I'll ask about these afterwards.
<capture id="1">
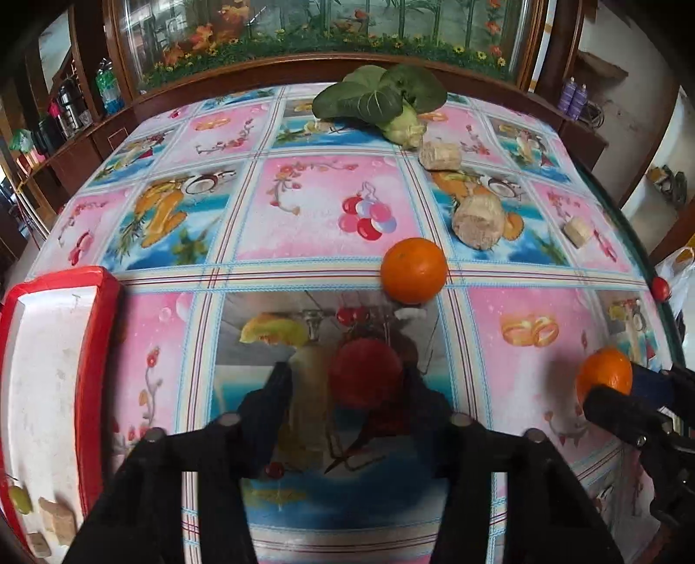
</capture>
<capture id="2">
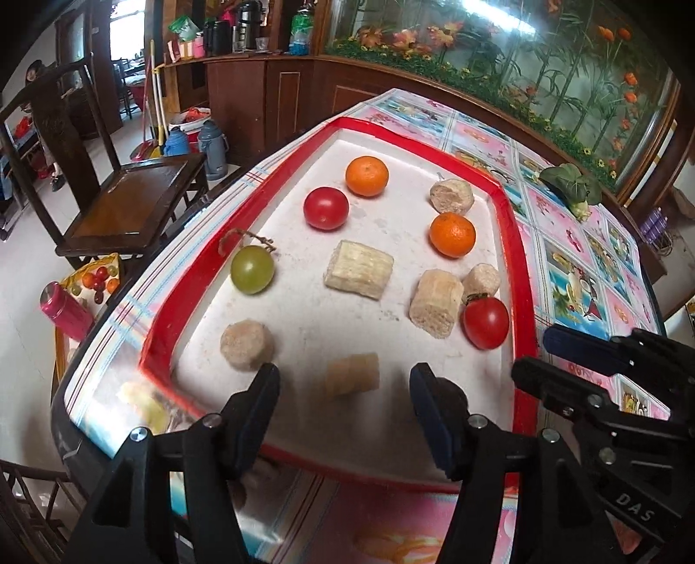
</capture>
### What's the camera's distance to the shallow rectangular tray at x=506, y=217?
21.6 centimeters

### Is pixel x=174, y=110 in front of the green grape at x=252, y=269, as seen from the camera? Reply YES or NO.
NO

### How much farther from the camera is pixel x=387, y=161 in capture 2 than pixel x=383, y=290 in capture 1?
10.7 centimeters

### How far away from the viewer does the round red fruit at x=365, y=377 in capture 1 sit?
10.0 centimeters

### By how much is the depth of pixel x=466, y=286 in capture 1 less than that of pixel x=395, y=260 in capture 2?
3.1 centimeters

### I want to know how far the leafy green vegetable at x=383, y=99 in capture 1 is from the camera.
20.0 centimeters

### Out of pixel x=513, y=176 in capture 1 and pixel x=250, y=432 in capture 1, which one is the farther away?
Pixel x=513, y=176 in capture 1

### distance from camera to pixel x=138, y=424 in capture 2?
10.0 centimeters

